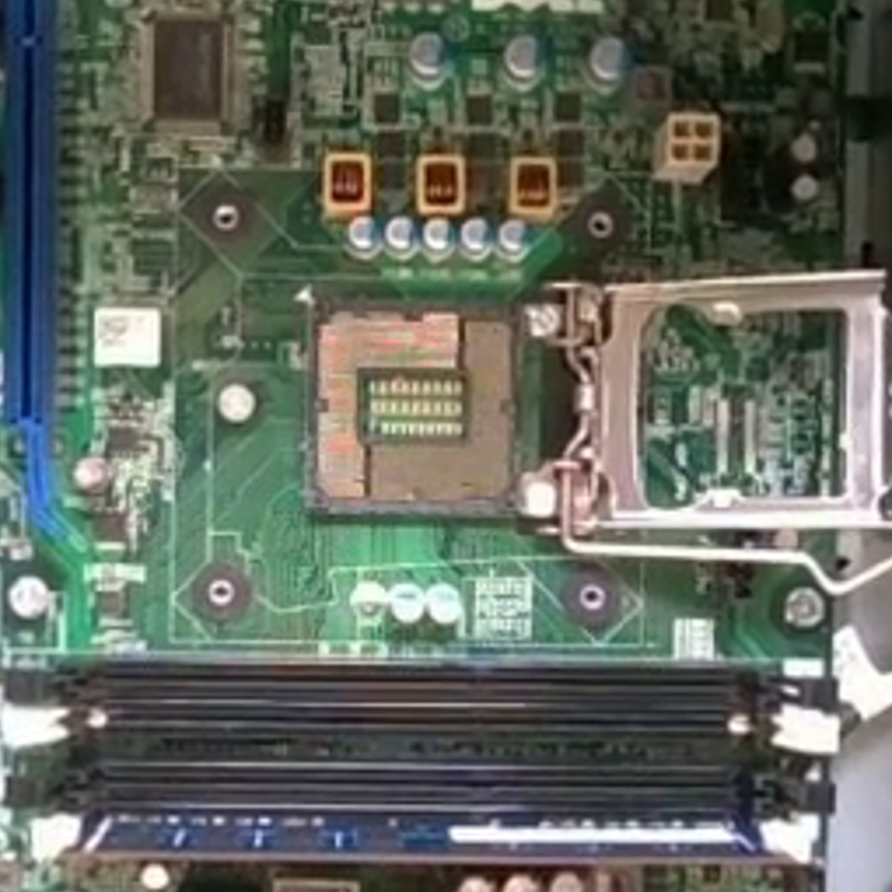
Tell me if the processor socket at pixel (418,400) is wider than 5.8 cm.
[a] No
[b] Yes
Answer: a
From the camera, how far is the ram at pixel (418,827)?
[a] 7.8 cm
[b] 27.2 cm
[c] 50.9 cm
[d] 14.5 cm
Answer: b
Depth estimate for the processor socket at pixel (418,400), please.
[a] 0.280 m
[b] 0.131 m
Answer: a
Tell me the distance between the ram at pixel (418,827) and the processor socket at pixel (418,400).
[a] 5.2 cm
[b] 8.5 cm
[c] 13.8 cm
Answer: b
